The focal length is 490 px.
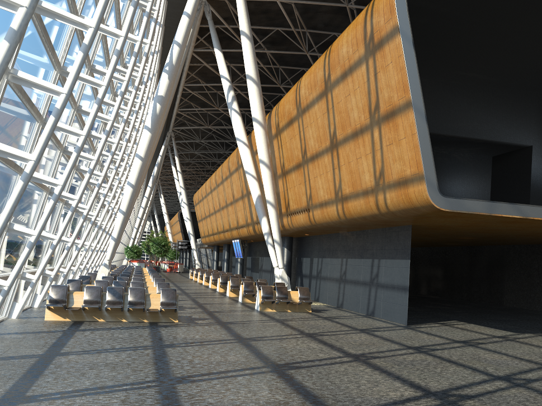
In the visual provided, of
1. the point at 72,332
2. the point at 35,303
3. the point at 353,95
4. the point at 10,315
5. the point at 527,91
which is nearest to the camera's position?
the point at 72,332

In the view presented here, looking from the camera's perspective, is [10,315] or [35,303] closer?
[10,315]

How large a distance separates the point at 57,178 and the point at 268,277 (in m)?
18.5

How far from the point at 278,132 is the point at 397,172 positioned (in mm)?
8834

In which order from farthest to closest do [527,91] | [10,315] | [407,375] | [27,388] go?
[527,91] → [10,315] → [407,375] → [27,388]

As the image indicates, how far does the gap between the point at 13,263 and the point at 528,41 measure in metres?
15.1

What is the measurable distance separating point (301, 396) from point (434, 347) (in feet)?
18.4

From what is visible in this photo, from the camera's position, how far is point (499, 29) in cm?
1406

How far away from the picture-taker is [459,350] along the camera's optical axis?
10.3 metres

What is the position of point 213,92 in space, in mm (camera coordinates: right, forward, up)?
(-5347, 47779, 10239)

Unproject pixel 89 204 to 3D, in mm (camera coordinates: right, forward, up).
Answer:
(-5592, 15291, -44)

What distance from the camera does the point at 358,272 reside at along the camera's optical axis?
18049mm

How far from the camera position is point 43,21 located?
8.71 m

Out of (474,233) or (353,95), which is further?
(474,233)

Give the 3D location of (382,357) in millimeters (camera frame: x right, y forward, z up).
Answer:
(2131, 9109, -2937)

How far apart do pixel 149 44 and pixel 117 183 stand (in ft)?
21.8

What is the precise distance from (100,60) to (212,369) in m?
10.5

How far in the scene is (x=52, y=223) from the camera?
48.1 ft

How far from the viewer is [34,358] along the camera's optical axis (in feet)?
25.1

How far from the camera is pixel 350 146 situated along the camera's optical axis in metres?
14.2

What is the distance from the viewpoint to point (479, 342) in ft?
38.6

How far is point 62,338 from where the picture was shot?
9582mm

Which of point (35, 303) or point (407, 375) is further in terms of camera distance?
point (35, 303)
